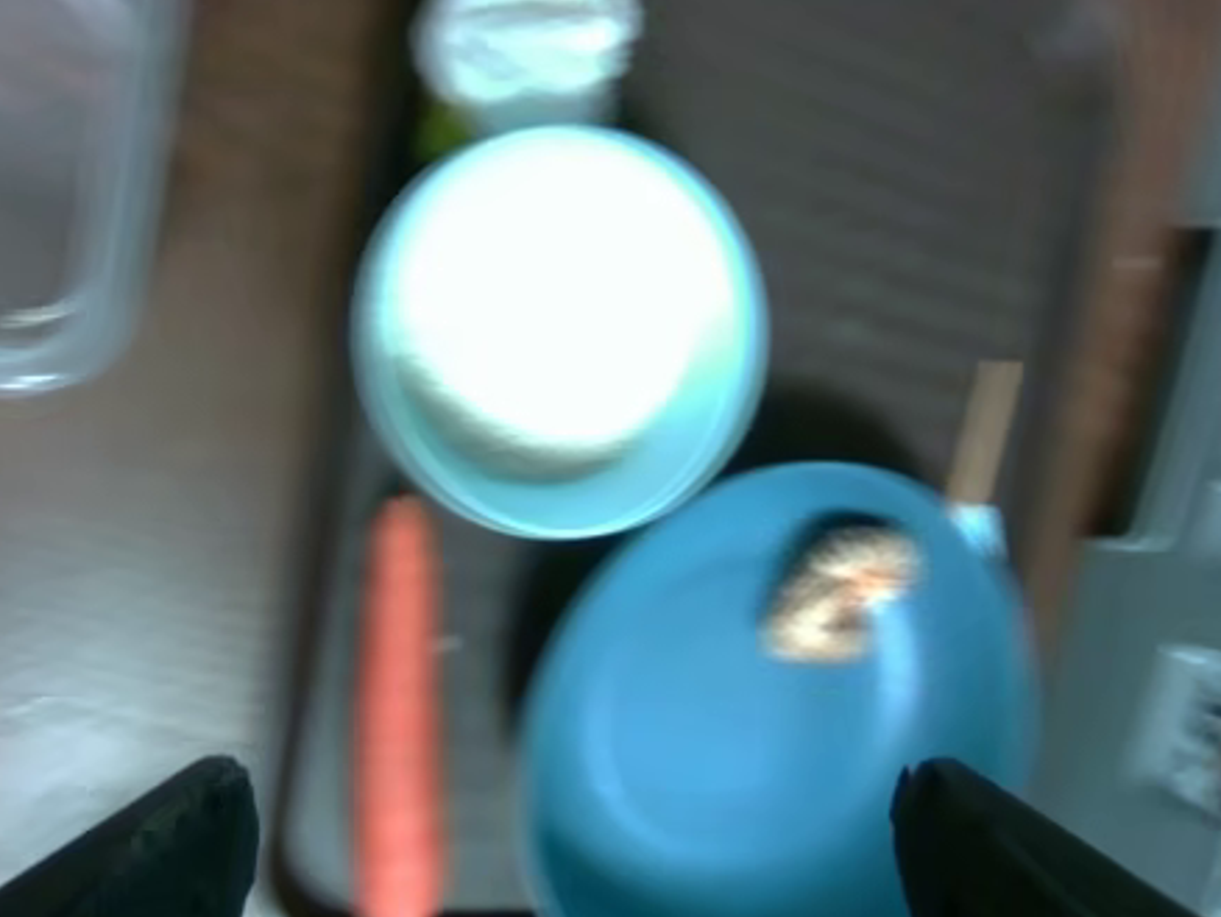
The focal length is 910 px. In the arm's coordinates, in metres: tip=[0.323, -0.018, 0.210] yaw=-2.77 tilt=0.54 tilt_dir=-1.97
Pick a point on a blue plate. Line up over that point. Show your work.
Blue plate: pixel (717, 753)
Going straight down, the gripper lands at: (323, 538)
Error right in the picture ≈ 0.148 m
Error up in the picture ≈ -0.090 m
Picture right, in the arm's axes = (cos(yaw), sin(yaw)) = (cos(-2.77), sin(-2.77)) = (-0.932, -0.363)
Picture up, in the arm's axes = (-sin(yaw), cos(yaw)) = (0.363, -0.932)
Move = error right × picture right + error up × picture up = 0.148 × (-0.932, -0.363) + (-0.090) × (0.363, -0.932) = (-0.171, 0.030) m
New position = tip + move = (0.323, -0.018) + (-0.171, 0.030) = (0.152, 0.012) m
Distance to move = √((-0.171)² + 0.030²) = 0.174 m
Lined up before moving (within 0.02 m)? 0.174 ≥ 0.02, so no
